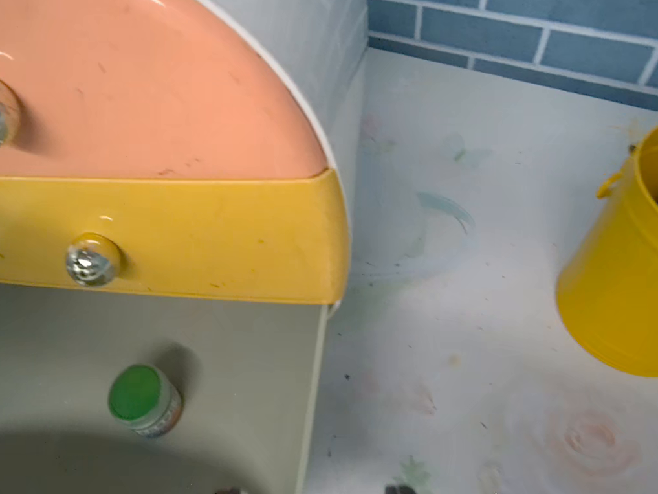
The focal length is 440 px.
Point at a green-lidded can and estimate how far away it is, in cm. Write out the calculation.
Pixel: (146, 400)
Endpoints: (115, 378), (175, 422)
Span in pixels = √((175 − 115)² + (422 − 378)²) = 74 px
True span ≈ 4.4 cm
Distance = focal length × true span ÷ span in pixels = 440 × 4.4 ÷ 74 = 26.2 cm
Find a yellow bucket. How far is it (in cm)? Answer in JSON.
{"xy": [655, 298], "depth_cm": 23.1}
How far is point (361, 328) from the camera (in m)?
0.321
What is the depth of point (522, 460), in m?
0.263
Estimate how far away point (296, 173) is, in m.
0.157
